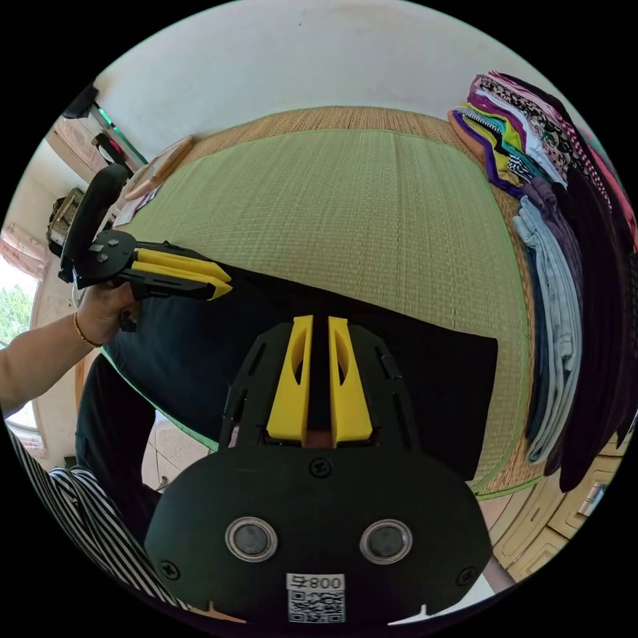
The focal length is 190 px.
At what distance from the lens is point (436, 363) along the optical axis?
17.9cm

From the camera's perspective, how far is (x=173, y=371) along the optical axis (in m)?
0.228

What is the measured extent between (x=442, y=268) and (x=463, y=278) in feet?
0.110

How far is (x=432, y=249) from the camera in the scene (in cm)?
21.9

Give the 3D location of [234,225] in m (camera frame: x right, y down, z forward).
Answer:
(-0.156, -0.184, 0.292)

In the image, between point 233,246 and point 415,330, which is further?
point 233,246

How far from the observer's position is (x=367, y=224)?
0.803 ft

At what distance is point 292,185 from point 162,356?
0.382 m

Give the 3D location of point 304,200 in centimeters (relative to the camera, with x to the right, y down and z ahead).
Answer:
(-2.8, -21.7, 27.8)

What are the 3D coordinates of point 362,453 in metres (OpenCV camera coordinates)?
(0.013, 0.038, 0.048)

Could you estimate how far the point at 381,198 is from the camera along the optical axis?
0.252 m

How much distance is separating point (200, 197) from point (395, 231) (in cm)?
46.3

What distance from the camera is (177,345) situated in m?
0.237

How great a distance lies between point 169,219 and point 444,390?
26.45 inches

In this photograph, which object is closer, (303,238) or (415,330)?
(415,330)

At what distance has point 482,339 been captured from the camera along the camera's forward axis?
0.568ft

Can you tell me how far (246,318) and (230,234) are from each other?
17.8 centimetres

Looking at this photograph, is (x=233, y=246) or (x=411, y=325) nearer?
(x=411, y=325)

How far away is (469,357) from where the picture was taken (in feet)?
0.561

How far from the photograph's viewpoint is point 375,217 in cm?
24.5

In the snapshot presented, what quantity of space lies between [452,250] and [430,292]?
8.2 centimetres
